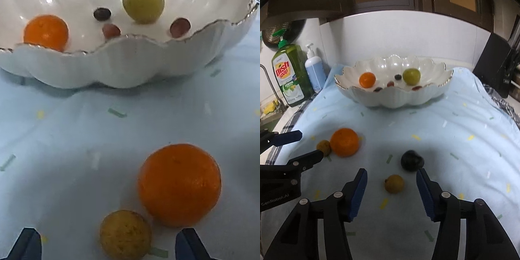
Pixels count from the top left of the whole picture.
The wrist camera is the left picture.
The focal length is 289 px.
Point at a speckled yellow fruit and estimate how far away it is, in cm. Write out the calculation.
Position in the image: (124, 235)
Edge pixels: (98, 237), (151, 237)
Apparent size = 151 − 98 = 53 px
Physical size ≈ 2.6 cm
Depth = focal length × physical size ÷ apparent size = 289 × 2.6 ÷ 53 = 14.2 cm
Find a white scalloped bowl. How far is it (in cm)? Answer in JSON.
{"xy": [111, 65], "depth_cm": 17.8}
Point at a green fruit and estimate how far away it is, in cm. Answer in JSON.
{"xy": [143, 2], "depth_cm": 28.2}
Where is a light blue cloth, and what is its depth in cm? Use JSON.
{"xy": [65, 132], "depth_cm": 20.9}
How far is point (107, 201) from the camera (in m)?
0.17
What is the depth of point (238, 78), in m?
0.23
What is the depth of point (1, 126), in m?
0.22
